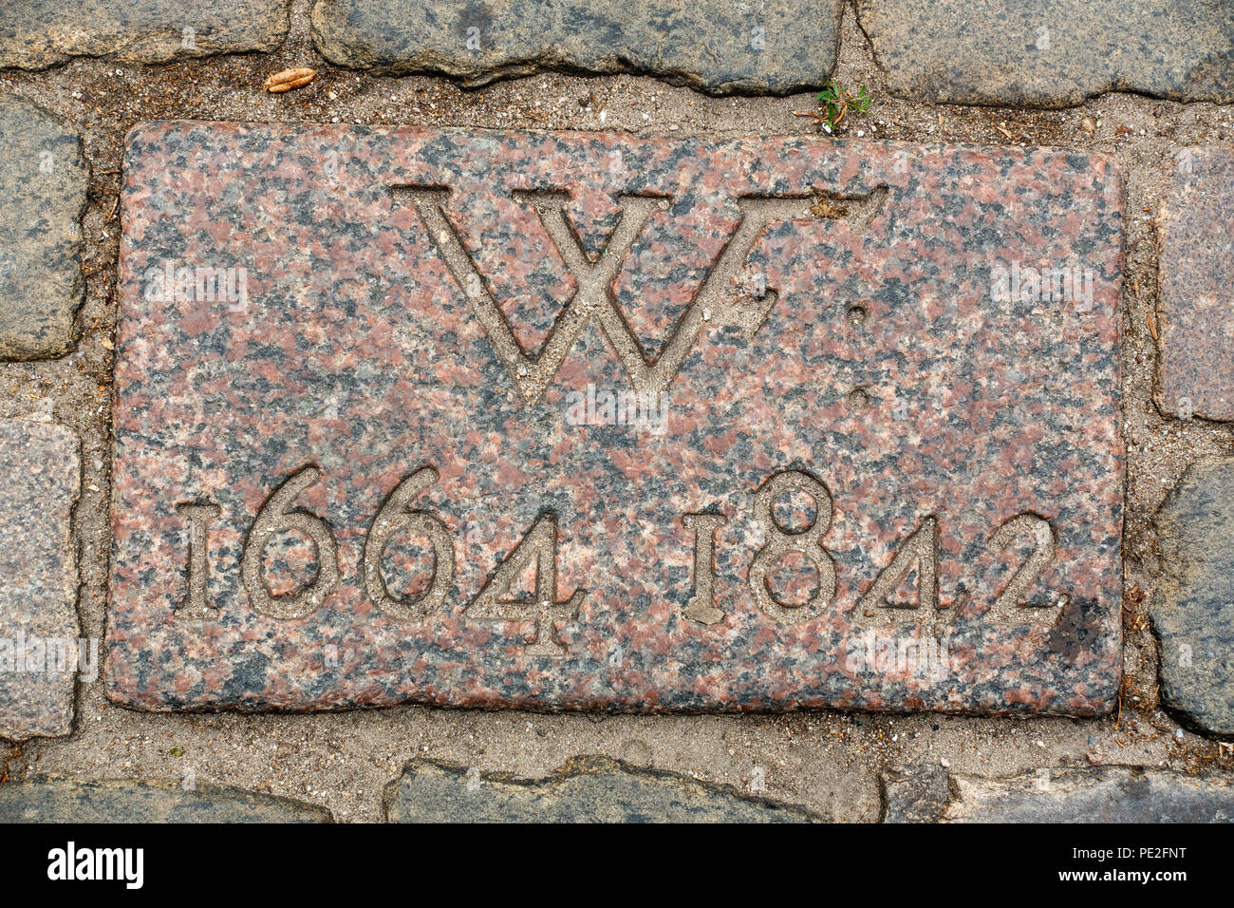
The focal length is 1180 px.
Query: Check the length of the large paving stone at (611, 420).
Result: ~36.9 cm
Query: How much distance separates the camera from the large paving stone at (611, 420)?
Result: ~43.8 cm
